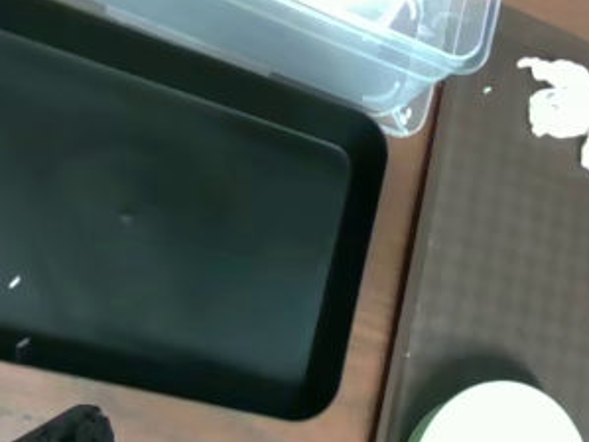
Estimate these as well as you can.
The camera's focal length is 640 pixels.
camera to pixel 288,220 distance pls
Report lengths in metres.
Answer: 0.404 m
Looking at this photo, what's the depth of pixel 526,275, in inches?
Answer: 17.1 in
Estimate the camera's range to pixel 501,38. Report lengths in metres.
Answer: 0.474 m
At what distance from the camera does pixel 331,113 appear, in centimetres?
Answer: 40.1 cm
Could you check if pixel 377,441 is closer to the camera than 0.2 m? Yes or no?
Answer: no
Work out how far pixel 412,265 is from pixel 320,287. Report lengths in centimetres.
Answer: 6.5 cm
